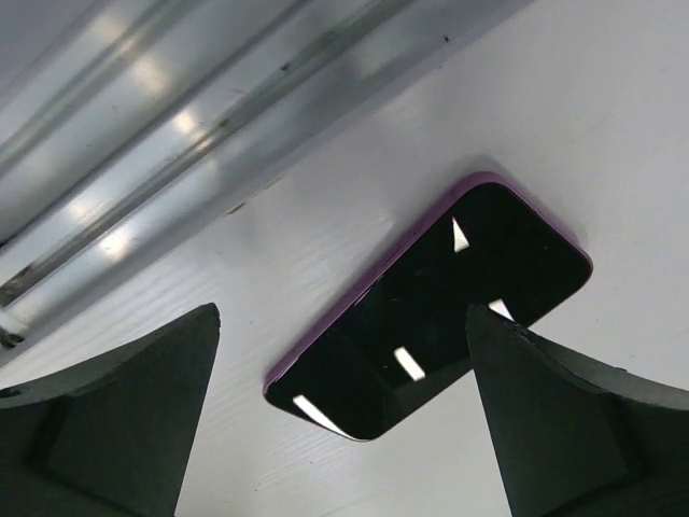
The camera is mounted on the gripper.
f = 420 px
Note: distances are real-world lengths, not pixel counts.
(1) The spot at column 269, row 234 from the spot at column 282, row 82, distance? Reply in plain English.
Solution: The distance separating the spot at column 269, row 234 and the spot at column 282, row 82 is roughly 54mm.
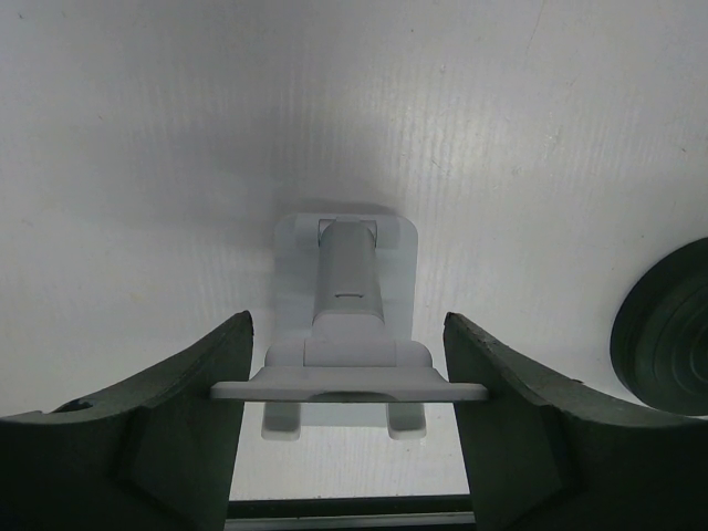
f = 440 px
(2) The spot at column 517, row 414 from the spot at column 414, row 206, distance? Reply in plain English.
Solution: The distance separating the spot at column 517, row 414 and the spot at column 414, row 206 is roughly 141mm.
